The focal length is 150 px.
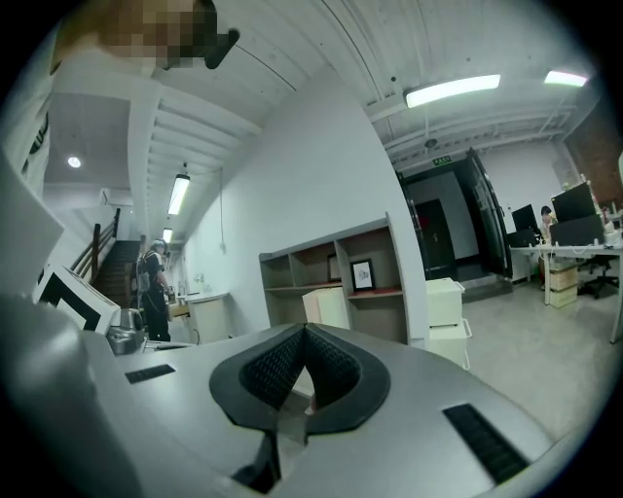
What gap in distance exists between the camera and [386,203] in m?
0.654

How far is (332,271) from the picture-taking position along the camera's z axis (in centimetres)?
80.9

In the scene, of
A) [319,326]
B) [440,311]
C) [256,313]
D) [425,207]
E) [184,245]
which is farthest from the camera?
[184,245]

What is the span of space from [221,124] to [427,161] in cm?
323.6

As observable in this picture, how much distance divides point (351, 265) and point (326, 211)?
1.131ft

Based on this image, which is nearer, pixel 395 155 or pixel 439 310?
pixel 439 310

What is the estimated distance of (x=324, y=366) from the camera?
80 mm

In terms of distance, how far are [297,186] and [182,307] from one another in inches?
78.25

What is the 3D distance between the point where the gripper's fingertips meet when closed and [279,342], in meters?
0.028

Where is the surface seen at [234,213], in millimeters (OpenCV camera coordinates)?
(-844, -417, 1540)

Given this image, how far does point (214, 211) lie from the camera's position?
1936mm

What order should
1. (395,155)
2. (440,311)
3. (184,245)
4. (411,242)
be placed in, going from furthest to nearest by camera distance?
(184,245), (395,155), (440,311), (411,242)

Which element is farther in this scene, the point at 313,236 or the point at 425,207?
the point at 425,207

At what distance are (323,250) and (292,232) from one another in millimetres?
274

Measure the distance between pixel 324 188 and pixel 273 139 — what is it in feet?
2.766

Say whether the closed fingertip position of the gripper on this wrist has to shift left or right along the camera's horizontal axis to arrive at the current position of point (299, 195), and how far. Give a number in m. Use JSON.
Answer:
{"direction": "left", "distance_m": 0.057}

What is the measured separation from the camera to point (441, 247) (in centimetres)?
288.1

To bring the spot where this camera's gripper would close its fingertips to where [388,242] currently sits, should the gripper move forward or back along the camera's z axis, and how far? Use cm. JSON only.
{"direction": "forward", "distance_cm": 54.5}

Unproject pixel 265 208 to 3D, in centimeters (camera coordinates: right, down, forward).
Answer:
(-36.7, -35.3, 119.5)

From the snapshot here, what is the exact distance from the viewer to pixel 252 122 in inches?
47.67

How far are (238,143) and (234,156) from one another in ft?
0.576

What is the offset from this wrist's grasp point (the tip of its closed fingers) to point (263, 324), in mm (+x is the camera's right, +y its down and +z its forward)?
(-403, 621, 1116)

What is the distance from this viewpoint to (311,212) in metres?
0.912

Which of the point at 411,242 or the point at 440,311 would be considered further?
the point at 440,311

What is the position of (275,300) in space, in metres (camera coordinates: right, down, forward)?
(-0.246, 0.377, 1.065)

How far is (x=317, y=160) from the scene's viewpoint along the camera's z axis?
88.3 centimetres

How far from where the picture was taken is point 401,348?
65mm
